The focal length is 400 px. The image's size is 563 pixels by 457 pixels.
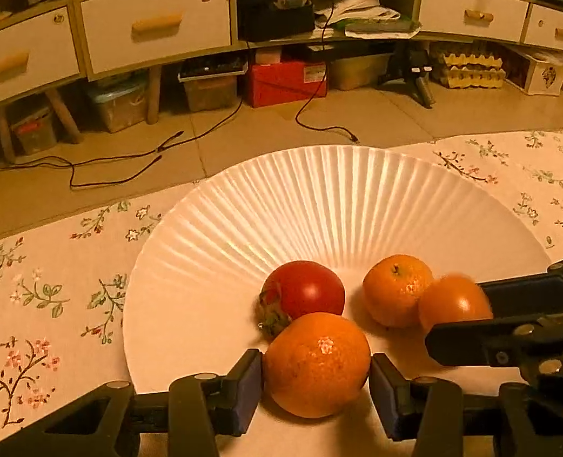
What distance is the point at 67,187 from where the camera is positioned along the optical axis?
88.4 centimetres

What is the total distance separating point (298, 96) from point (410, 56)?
14.68 inches

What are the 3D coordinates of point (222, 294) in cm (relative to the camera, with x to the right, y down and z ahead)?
(-3.0, 3.3, 19.8)

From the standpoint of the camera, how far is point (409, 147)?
1.061 ft

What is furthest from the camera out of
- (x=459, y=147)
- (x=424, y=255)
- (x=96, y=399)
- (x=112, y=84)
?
(x=112, y=84)

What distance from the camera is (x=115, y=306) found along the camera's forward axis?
215 millimetres

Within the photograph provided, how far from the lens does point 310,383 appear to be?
0.132 m

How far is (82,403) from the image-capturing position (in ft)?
0.272

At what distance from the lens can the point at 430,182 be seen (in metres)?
0.236

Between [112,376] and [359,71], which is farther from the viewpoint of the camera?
[359,71]

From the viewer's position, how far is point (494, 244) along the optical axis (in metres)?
0.203

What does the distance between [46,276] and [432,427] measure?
9.56 inches

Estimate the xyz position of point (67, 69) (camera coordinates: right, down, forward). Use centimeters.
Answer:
(-54.2, -40.9, 85.9)

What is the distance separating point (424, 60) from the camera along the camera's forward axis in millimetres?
1135

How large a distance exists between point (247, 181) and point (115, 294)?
0.103 m

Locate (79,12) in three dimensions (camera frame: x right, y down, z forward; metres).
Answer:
(-0.492, -0.528, 0.778)

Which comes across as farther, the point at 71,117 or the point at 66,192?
the point at 71,117

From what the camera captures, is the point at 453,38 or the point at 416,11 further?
the point at 453,38

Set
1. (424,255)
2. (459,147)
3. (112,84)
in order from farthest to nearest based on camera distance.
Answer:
(112,84) → (459,147) → (424,255)

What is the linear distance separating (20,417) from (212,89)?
1030mm

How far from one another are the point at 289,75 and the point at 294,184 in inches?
36.75

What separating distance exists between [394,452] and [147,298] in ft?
0.414

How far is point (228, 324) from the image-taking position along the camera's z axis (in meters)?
0.188
